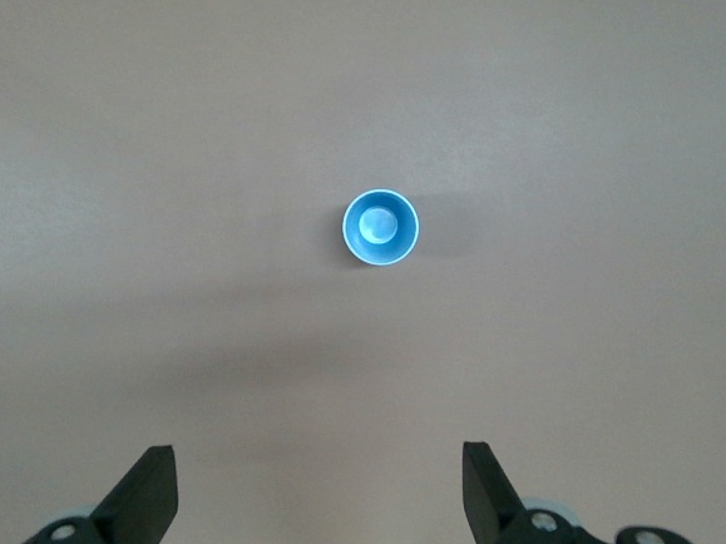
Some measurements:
**What distance is the surface at (515, 243) from the camera at (inches)? Digits only.**
24

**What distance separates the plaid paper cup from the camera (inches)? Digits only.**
plaid paper cup not visible

**how far away is the cup located at (381, 227) from the surface at (705, 426)
Measure in inches. Digits only.**
19

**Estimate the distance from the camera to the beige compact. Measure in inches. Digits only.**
no beige compact visible

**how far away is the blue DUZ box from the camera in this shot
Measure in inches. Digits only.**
can't see any blue DUZ box

